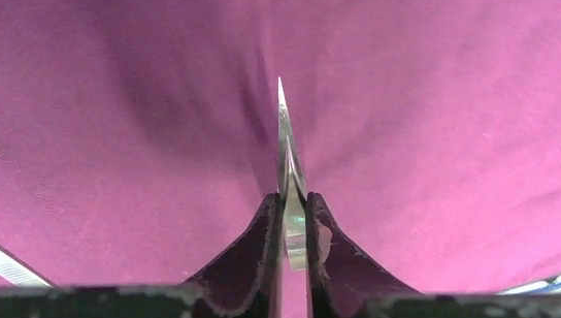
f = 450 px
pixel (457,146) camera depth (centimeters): 17.3
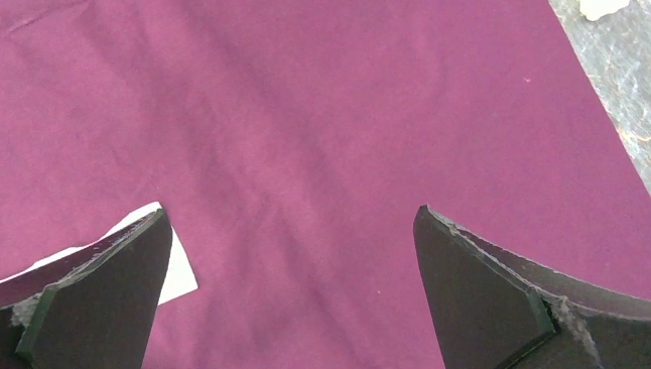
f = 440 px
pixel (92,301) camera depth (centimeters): 8.9
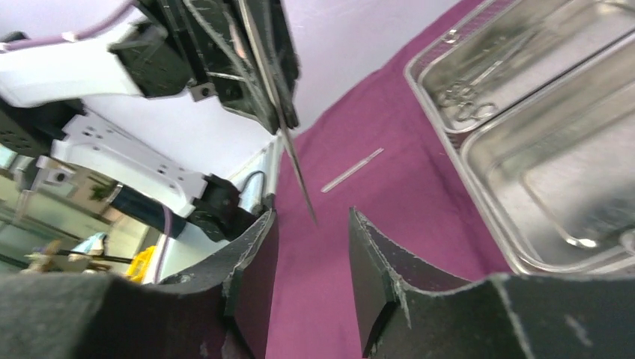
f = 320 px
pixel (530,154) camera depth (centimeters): 31.4
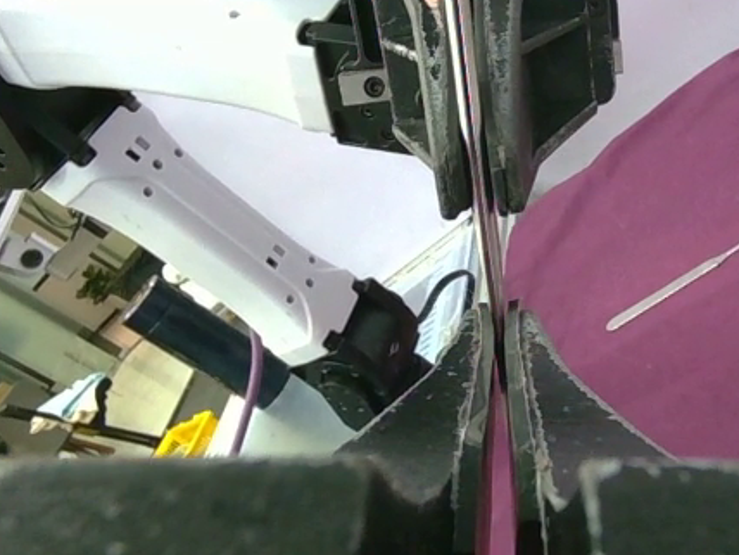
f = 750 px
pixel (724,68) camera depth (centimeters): 59.0
